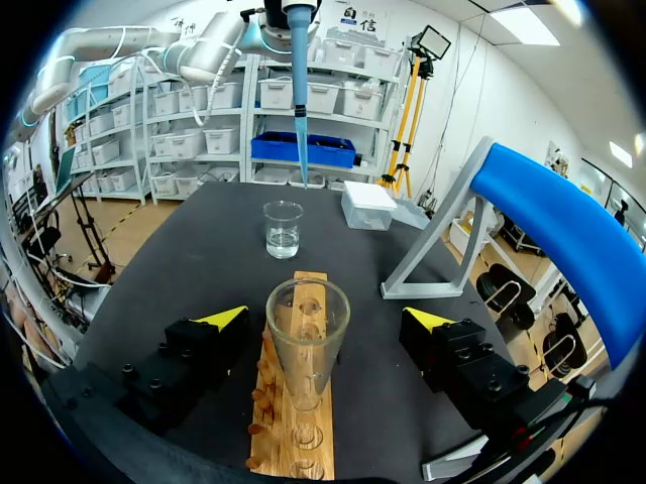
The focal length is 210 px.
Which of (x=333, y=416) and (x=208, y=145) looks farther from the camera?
(x=208, y=145)

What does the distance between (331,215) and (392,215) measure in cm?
14.6

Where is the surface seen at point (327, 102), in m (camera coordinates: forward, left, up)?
(1.357, -0.001, 0.987)

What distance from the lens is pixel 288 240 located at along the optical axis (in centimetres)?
34.8

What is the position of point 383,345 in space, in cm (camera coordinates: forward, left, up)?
(25.0, -7.4, -14.6)

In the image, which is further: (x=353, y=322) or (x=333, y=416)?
(x=353, y=322)

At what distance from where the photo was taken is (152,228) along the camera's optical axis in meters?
1.480

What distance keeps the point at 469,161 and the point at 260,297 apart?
0.336 metres

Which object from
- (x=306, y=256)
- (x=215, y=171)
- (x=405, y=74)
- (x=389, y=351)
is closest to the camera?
(x=389, y=351)

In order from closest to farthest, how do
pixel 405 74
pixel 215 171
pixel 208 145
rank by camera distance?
pixel 405 74 → pixel 208 145 → pixel 215 171

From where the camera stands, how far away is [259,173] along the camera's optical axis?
1.894m

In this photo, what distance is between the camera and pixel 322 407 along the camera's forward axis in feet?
0.377

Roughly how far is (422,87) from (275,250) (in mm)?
1907

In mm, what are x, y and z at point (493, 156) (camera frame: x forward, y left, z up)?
(179, -193, 92)

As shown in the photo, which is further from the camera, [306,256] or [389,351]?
[306,256]

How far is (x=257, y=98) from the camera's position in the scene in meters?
1.456

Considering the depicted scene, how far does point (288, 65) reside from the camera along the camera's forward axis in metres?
1.208

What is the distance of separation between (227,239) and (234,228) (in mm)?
40

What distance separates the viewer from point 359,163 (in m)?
1.767

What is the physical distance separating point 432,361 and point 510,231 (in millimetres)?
3346

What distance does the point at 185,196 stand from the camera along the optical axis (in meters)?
1.757

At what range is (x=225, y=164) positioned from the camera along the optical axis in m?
1.902

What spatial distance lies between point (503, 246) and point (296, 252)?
9.812ft
